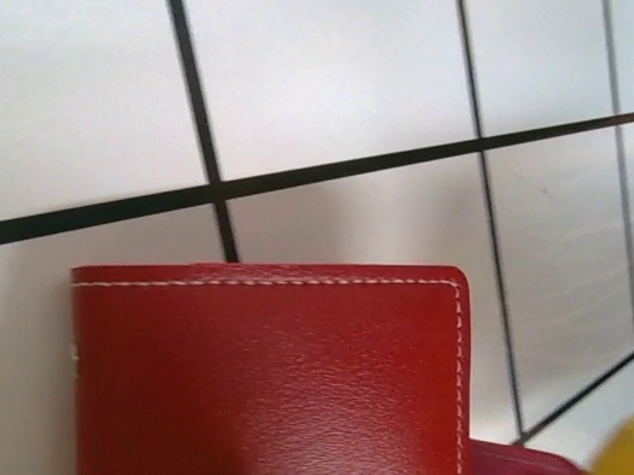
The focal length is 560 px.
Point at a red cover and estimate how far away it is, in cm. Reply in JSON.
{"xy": [311, 386], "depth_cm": 10.0}
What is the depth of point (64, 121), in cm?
10.1
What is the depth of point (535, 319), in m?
0.195
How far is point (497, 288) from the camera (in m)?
0.181
